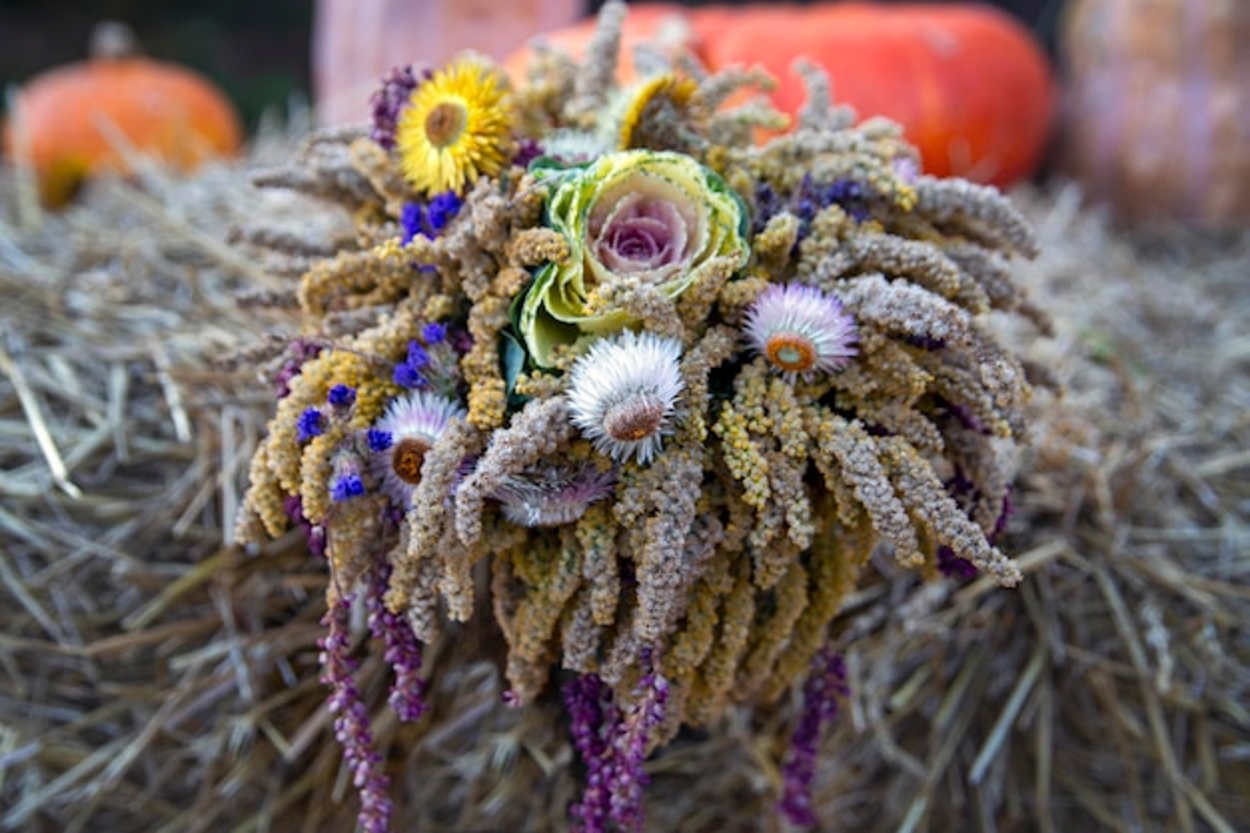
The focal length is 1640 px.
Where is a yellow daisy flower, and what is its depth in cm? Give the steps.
Position in the image: (456, 126)
Edges: (424, 190), (488, 64)
Size in the image = sqrt((488 - 424)**2 + (190 - 64)**2) = 141 px
True size ~ 5.3 cm
Distance = focal length * true size / size in the image = 1640 * 5.3 / 141 = 61.6 cm
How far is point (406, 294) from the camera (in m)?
0.636
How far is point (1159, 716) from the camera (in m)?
0.736
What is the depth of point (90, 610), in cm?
74.6
